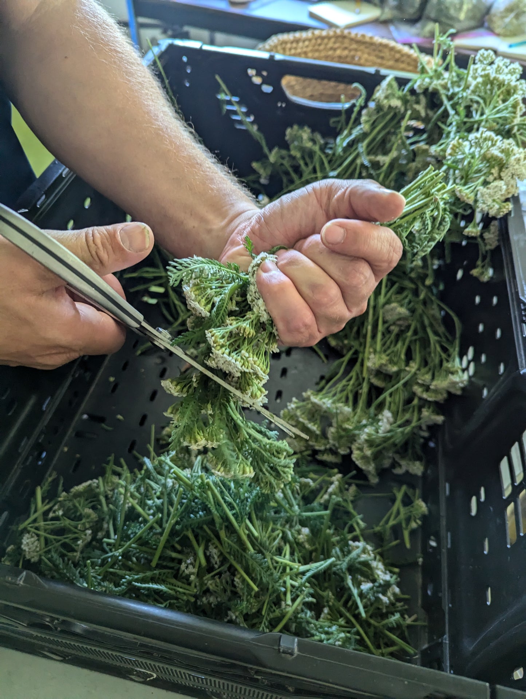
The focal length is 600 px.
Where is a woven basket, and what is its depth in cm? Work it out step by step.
Position in the image: (337, 53)
Edge pixels: (262, 50), (417, 56)
Apparent span = sqrt((417 - 262)^2 + (56 - 50)^2) = 155 px
Physical span: about 21.7 cm
Depth = focal length * physical span / apparent span = 600 * 21.7 / 155 = 84.0 cm
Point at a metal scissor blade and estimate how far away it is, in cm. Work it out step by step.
Position in the image: (167, 345)
Edge pixels: (141, 324), (307, 439)
Apparent span = sqrt((307 - 141)^2 + (439 - 324)^2) = 202 px
Physical span: about 12.7 cm
Depth = focal length * physical span / apparent span = 600 * 12.7 / 202 = 37.7 cm
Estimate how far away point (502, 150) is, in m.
0.476
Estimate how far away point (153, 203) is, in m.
0.510
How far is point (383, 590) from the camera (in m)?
0.470
